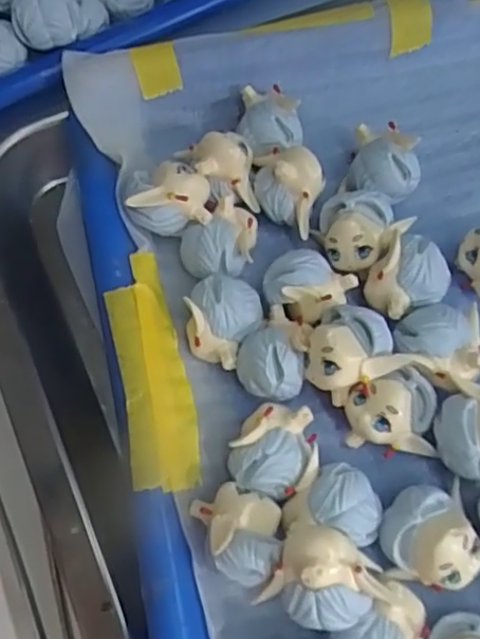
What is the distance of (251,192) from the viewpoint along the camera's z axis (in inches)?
9.20

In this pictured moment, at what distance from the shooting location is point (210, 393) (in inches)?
8.34

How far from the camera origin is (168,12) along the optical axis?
0.250 meters

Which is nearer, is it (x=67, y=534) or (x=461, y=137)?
(x=67, y=534)

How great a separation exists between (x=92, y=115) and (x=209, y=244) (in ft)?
0.220

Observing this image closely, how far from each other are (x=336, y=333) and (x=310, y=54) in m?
0.115

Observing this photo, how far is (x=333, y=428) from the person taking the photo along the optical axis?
8.50 inches

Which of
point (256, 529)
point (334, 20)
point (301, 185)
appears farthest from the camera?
point (334, 20)

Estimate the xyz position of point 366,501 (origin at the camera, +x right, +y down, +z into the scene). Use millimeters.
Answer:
(36, 52, 188)

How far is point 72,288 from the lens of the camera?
0.776ft

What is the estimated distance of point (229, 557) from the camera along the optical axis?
0.173 meters

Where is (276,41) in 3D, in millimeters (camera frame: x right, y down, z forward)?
(14, -104, 242)

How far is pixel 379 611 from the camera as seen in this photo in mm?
177

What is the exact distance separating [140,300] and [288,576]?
0.093 metres

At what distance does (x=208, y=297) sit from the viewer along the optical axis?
208mm

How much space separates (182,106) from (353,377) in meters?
0.124

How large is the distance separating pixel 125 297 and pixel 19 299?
52 mm

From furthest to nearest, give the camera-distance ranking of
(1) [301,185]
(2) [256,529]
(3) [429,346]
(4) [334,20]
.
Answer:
(4) [334,20] → (1) [301,185] → (3) [429,346] → (2) [256,529]

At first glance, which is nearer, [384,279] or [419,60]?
[384,279]

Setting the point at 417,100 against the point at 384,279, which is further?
the point at 417,100

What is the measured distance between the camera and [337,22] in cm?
24.4

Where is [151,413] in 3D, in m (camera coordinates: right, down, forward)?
(-0.026, 0.028, 0.196)

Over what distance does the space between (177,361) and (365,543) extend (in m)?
0.079
